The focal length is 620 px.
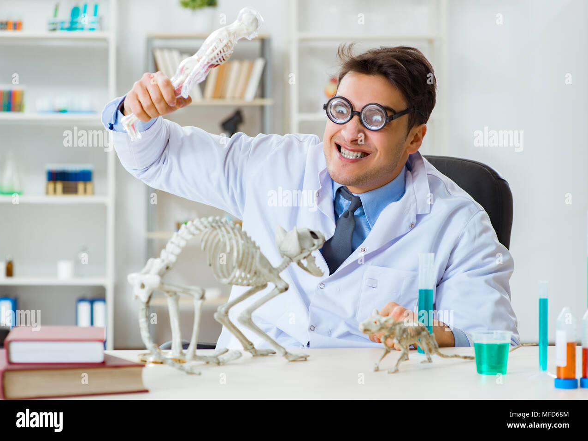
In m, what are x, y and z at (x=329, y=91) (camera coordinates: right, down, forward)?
(0.21, -0.76, 3.69)

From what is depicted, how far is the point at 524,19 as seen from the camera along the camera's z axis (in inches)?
156

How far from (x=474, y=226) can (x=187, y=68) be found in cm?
80

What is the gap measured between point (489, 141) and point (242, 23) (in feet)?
10.6

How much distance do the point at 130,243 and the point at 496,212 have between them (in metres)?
2.71

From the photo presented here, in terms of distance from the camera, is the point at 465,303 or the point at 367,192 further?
the point at 367,192

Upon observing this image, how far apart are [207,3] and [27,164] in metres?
1.46

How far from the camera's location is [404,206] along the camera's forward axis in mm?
1564

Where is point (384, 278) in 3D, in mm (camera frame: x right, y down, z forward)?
(218, 140, 1500)

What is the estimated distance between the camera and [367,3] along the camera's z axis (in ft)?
12.9

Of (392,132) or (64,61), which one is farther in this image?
(64,61)

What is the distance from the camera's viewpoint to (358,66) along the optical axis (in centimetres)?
165

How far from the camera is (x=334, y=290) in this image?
1.50 meters

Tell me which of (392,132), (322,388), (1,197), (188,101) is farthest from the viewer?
(1,197)

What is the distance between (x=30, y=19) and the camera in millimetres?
3811

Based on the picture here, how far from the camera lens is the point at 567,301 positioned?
160 inches

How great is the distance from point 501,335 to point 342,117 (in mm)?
690

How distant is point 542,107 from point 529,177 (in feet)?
1.50

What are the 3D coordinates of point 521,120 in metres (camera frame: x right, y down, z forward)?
(1.46, -0.64, 3.99)

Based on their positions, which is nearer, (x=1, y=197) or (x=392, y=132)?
(x=392, y=132)

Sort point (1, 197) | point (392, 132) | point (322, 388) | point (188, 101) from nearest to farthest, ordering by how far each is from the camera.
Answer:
point (322, 388) < point (188, 101) < point (392, 132) < point (1, 197)

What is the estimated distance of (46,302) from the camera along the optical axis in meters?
3.82

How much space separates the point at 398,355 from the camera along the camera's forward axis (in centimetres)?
115
